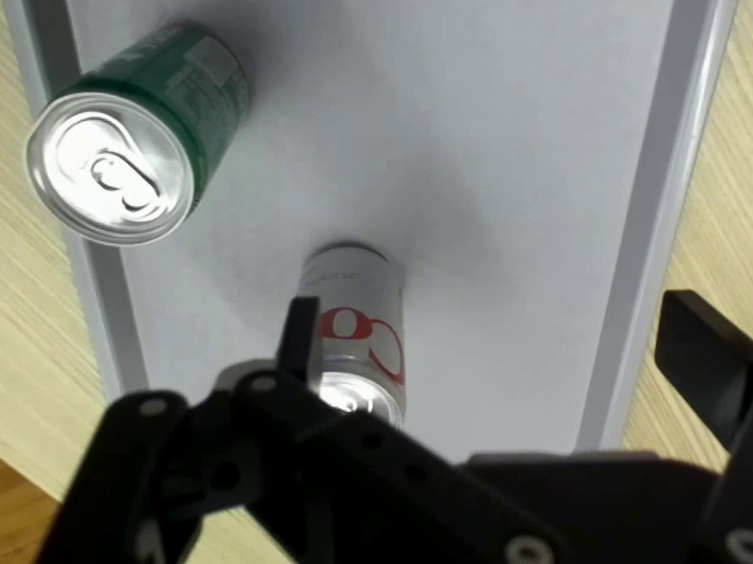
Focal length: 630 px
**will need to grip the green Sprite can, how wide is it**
5.3 cm wide.

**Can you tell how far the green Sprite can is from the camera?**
About 22.0 cm from the camera.

